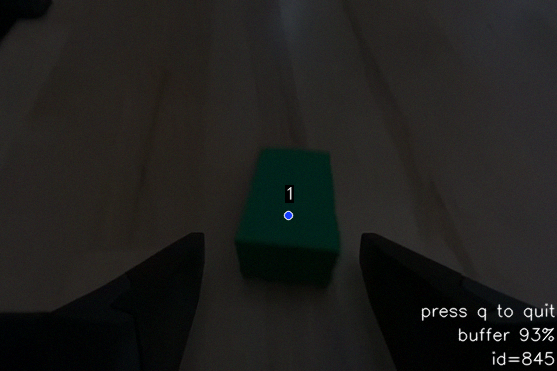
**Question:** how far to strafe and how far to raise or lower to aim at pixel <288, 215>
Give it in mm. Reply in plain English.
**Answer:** The alignment correction needed for pixel <288, 215> in the tool frame is 1 millimeter right and 11 millimeters up.

